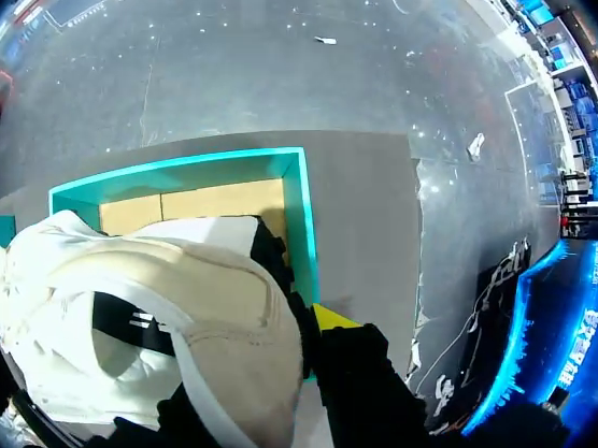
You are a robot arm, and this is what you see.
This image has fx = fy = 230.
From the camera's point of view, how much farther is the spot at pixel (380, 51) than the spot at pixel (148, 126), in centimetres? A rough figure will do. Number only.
28
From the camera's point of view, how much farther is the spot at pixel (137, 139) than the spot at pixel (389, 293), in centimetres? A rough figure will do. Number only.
57
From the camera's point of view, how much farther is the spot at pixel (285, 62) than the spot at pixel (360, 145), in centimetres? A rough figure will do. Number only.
75
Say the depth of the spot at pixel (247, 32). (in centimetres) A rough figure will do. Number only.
110
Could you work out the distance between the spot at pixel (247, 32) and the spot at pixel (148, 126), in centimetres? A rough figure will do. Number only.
90
